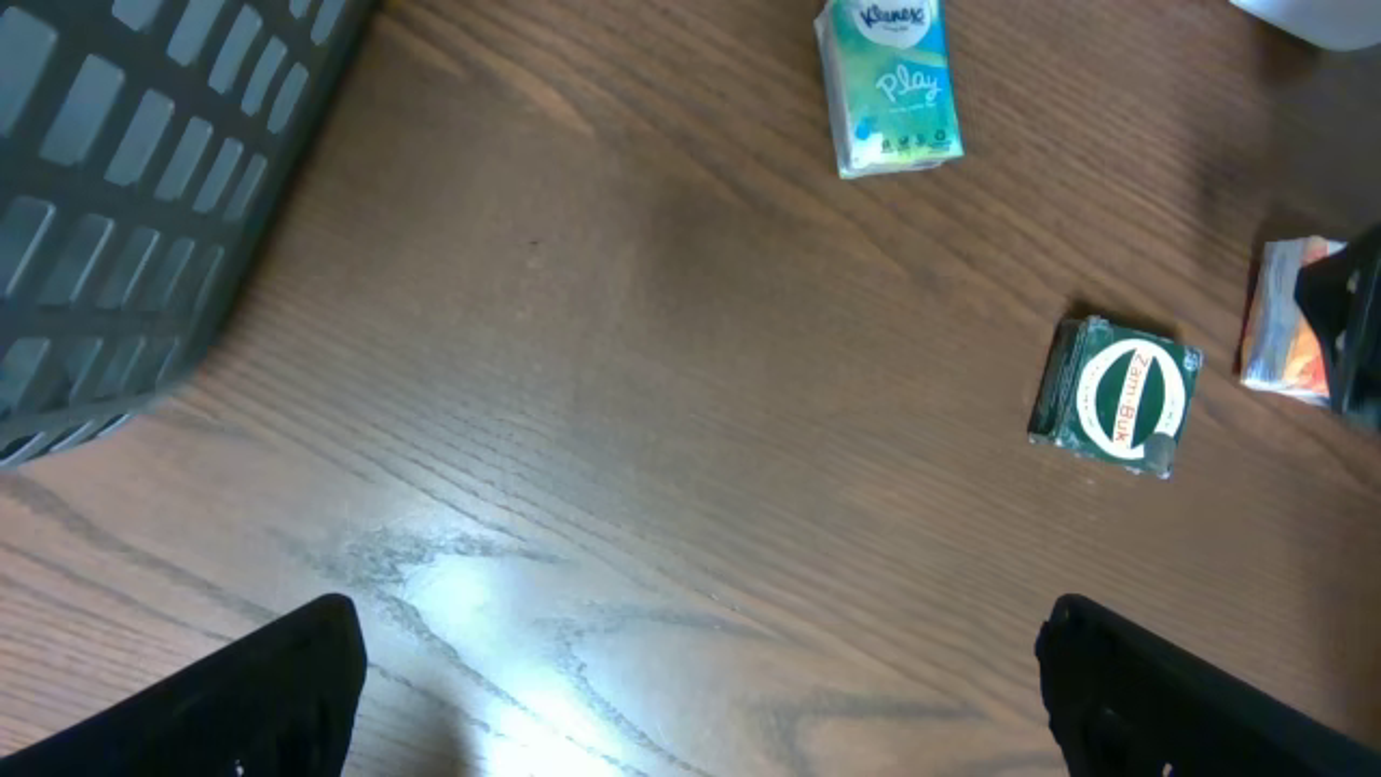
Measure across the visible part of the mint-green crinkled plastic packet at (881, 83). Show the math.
Real span ~ 5.1 cm
Endpoints: (827, 92), (947, 73)
Span in the image = sqrt((947 - 827)**2 + (92 - 73)**2) = 121 px
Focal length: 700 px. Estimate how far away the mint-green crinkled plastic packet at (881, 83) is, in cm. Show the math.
Depth = focal length * real span / span in the image = 700 * 5.1 / 121 = 29.5 cm
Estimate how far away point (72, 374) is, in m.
0.204
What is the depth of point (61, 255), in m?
0.176
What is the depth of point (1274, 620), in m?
0.364
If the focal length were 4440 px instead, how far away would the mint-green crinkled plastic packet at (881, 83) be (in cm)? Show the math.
Depth = focal length * real span / span in the image = 4440 * 5.1 / 121 = 187.1 cm
